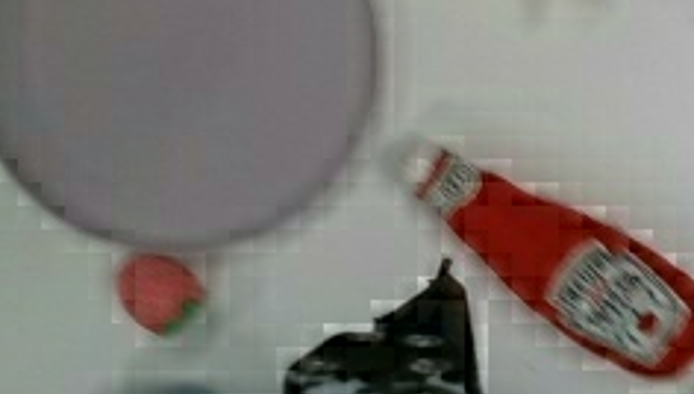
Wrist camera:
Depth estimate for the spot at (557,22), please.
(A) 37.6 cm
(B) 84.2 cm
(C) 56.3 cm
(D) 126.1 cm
(C)
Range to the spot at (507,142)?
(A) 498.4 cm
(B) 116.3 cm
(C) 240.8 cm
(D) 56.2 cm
(D)
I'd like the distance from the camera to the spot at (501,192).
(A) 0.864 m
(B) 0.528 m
(B)
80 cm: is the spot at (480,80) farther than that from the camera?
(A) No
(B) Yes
(A)
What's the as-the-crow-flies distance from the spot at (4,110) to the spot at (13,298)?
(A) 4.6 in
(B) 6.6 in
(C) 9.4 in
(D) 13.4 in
(A)
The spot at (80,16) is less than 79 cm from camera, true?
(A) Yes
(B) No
(A)
